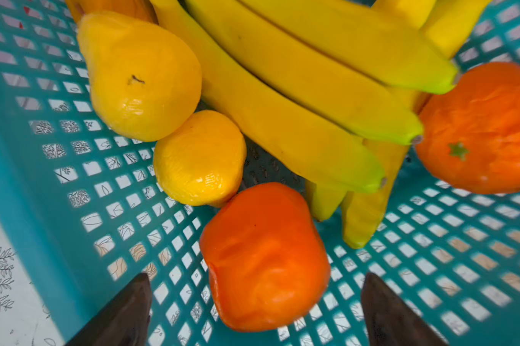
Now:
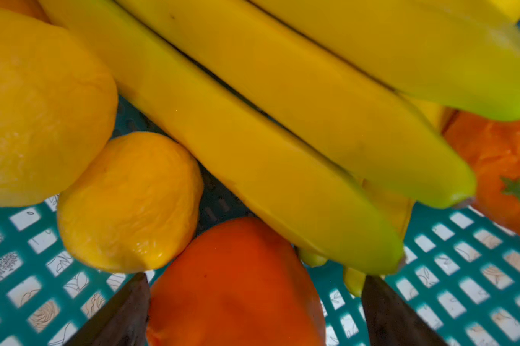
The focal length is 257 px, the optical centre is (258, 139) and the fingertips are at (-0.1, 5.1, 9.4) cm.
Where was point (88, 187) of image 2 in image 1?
[181, 135]
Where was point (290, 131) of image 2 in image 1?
[310, 109]
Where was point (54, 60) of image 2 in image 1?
[184, 52]
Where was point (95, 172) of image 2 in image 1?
[185, 128]
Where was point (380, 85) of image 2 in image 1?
[371, 79]
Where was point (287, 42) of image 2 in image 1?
[312, 58]
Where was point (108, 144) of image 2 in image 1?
[192, 114]
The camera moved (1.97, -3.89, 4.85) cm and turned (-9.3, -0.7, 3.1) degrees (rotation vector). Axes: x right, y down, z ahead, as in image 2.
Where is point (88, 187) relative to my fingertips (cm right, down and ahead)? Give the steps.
Same point in image 1: (181, 135)
Lens distortion: small
Corrected for the turn = (181, 135) rotated by (9.3, 0.7, -3.1) degrees = (182, 97)
Parallax in x = 182 − 88 = 94 px
Pixels from centre = 182 − 258 = -76 px
Depth = (focal length × move right − pixels from centre × move ahead) ÷ parallax = (257 × 1.97 − (-76) × 4.85) ÷ 94 = (506.29 − (-368.6)) ÷ 94 = 874.89 ÷ 94 = 9.3 cm
Right of the camera ≈ -6.1 cm
Down from the camera ≈ 1.6 cm
Offset = (right, down, depth) − fingertips = (-6.1, 1.6, 9.3) − (-0.1, 5.1, 9.4) = (-6.0, -3.5, -0.1) cm
If I closed now, would that point be between the fingertips? no
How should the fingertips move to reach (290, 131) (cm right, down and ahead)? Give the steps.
Same point in image 1: (310, 109)
Lens distortion: small
Corrected for the turn = (310, 109) rotated by (9.3, 0.7, -3.1) degrees = (312, 62)
Parallax in y = 62 − 131 = -69 px
Pixels from centre = 62 − 139 = -77 px
Depth = (focal length × move down − pixels from centre × move ahead) ÷ parallax = (257 × (-3.89) − (-77) × 4.85) ÷ (-69) = (-999.73 − (-373.45)) ÷ (-69) = -626.28 ÷ (-69) = 9.1 cm
Right of the camera = (x − centre x) × depth ÷ focal length = (290 − 258) × 9.1 ÷ 257 = 1.1 cm
Down from the camera = (y − centre y) × depth ÷ focal length = (131 − 139) × 9.1 ÷ 257 = -0.3 cm
Offset = (right, down, depth) − fingertips = (1.1, -0.3, 9.1) − (-0.1, 5.1, 9.4) = (1.2, -5.4, -0.3) cm
If I closed now, would that point be between the fingertips? no
